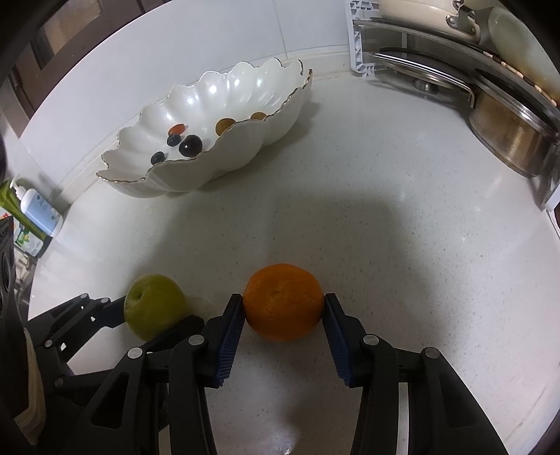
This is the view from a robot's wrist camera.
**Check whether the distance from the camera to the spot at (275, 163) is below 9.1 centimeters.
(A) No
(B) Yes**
A

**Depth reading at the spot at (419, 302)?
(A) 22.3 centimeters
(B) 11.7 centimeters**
B

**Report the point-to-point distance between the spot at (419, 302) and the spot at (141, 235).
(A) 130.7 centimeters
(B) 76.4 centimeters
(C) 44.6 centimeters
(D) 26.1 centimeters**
D

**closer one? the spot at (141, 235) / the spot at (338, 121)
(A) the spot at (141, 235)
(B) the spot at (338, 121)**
A

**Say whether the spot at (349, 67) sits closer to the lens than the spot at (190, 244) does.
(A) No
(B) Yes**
A

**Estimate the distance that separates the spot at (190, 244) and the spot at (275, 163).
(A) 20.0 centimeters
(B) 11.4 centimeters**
B

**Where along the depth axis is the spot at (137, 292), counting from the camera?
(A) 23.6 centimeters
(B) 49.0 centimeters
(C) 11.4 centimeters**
C

